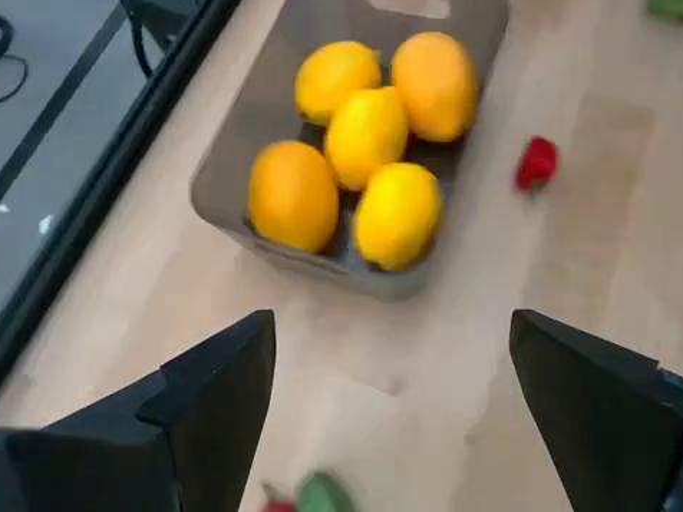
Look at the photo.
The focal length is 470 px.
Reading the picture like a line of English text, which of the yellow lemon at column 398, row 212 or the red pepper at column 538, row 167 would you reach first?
The yellow lemon
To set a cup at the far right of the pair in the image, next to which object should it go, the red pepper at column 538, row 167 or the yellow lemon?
The red pepper
